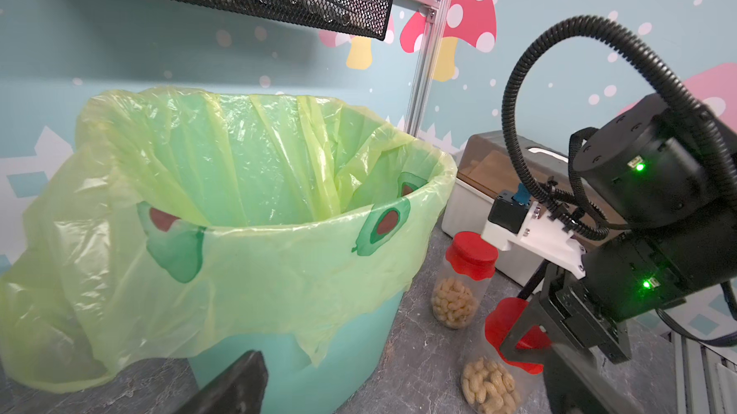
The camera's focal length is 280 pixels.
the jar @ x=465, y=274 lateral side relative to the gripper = right
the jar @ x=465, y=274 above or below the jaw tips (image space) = above
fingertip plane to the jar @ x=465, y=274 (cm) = 24
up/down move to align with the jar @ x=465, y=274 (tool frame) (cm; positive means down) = 15
